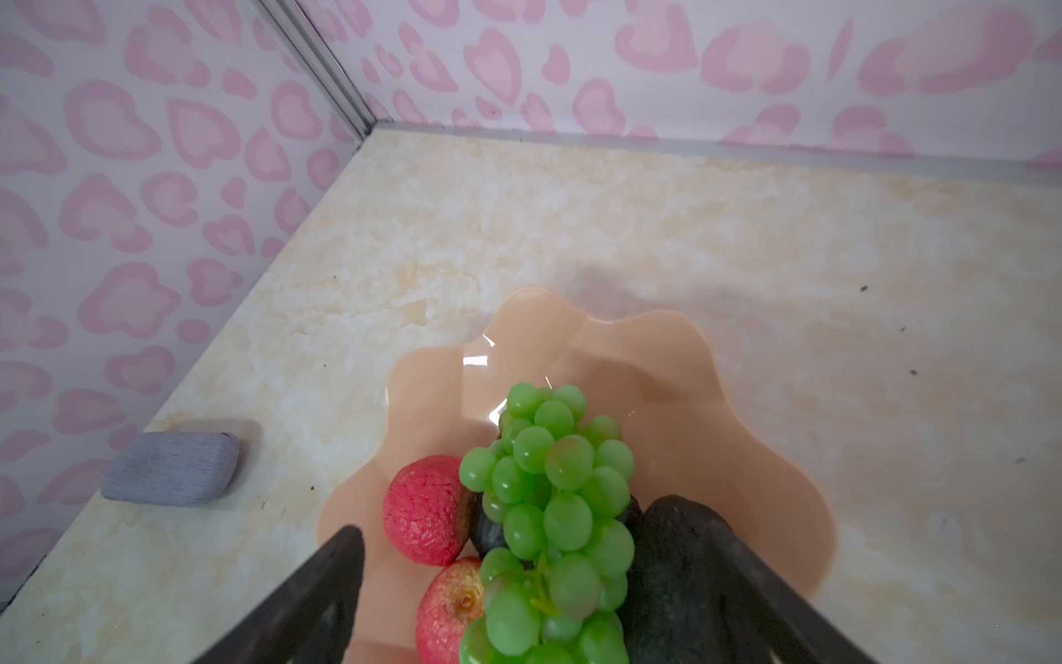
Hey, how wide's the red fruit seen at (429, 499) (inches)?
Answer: 1.9
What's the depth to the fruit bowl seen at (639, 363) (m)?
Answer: 0.219
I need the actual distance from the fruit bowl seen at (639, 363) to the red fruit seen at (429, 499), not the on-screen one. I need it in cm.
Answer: 13.9
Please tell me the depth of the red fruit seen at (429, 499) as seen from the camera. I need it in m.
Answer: 0.204
